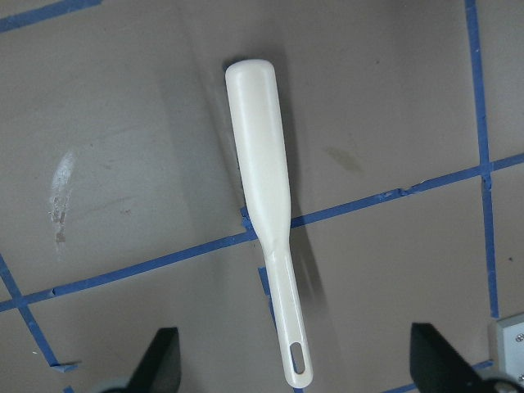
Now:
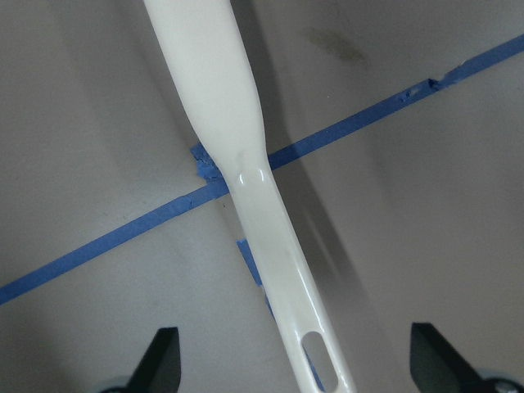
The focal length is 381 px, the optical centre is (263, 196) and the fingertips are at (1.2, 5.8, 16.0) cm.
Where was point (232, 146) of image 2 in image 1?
[271, 234]
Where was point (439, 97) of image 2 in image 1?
[402, 200]
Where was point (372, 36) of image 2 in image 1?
[369, 157]
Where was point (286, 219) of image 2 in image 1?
[294, 281]
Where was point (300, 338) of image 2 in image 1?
[289, 344]
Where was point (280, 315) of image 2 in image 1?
[280, 329]
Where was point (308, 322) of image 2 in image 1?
[295, 337]
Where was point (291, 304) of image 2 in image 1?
[287, 325]
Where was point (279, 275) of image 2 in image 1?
[285, 310]
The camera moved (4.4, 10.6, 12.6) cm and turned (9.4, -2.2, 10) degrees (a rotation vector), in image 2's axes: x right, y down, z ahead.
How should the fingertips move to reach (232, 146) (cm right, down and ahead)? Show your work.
Match in image 1: (271, 234)
Lens distortion: small
Corrected for the turn = (271, 234) rotated by (-9.4, 2.2, -10) degrees = (298, 295)
Disparity in y = 295 − 146 = 149 px
Pixels from centre = 295 − 196 = 99 px
Depth = (focal length × move down − pixels from centre × move ahead) / disparity = (381 × 10.6 − 99 × 12.6) / 149 = (4038.6 − 1247.4) / 149 = 2791.2 / 149 = 18.7 cm
Right of the camera = (x − centre x) × depth / focal length = (232 − 263) × 18.7 / 381 = -1.5 cm
Down from the camera = (y − centre y) × depth / focal length = (146 − 196) × 18.7 / 381 = -2.5 cm
From the fingertips = (right, down, depth) − fingertips = (-1.5, -2.5, 18.7) − (1.2, 5.8, 16.0) = (-2.7, -8.3, 2.7) cm
Between the fingers? no
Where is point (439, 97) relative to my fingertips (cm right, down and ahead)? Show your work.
Match in image 1: (402, 200)
Lens distortion: small
Corrected for the turn = (402, 200) rotated by (-9.4, 2.2, -10) degrees = (424, 237)
Disparity in y = 237 − 97 = 140 px
Pixels from centre = 237 − 196 = 41 px
Depth = (focal length × move down − pixels from centre × move ahead) / disparity = (381 × 10.6 − 41 × 12.6) / 140 = (4038.6 − 516.6) / 140 = 3522 / 140 = 25.2 cm
Right of the camera = (x − centre x) × depth / focal length = (439 − 263) × 25.2 / 381 = 11.6 cm
Down from the camera = (y − centre y) × depth / focal length = (97 − 196) × 25.2 / 381 = -6.5 cm
From the fingertips = (right, down, depth) − fingertips = (11.6, -6.5, 25.2) − (1.2, 5.8, 16.0) = (10.4, -12.3, 9.2) cm
Between the fingers? no
